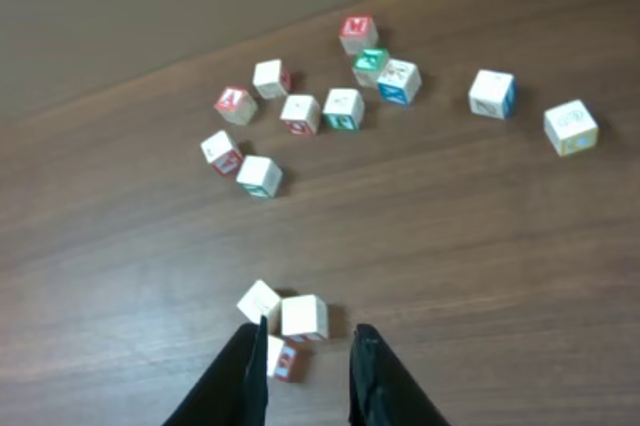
Depth-wise, along the approach, the green-faced cube at 342,109 lies in front of the fingers by 16.3 in.
Centering the tool tip on the green-faced cube at 342,109 calls for a sideways translation of 1.2 in to the right.
Depth-wise, along the approach, the numbered cube at 570,125 lies in front of the fingers by 12.6 in.
To reach the numbered cube at 570,125, the hand has to go right.
